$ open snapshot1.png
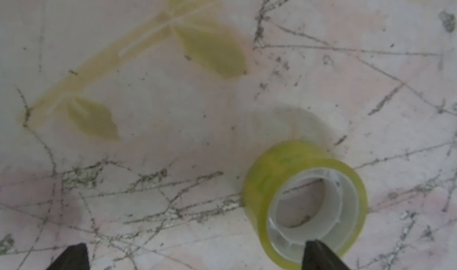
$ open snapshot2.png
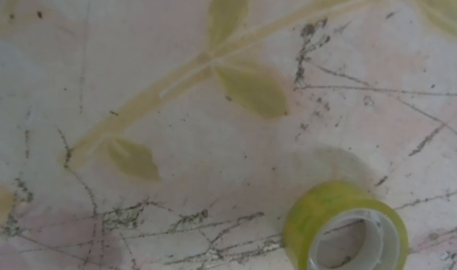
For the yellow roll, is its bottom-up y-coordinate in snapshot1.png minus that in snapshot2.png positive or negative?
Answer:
positive
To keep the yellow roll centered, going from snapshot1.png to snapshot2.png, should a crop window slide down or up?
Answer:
down
